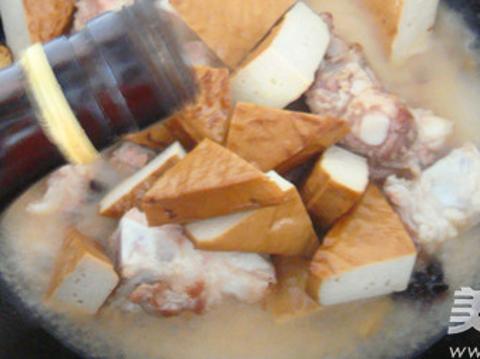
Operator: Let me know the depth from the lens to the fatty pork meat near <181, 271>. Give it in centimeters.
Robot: 38.8 centimeters
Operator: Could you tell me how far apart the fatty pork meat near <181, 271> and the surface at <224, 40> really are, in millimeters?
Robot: 91 millimeters
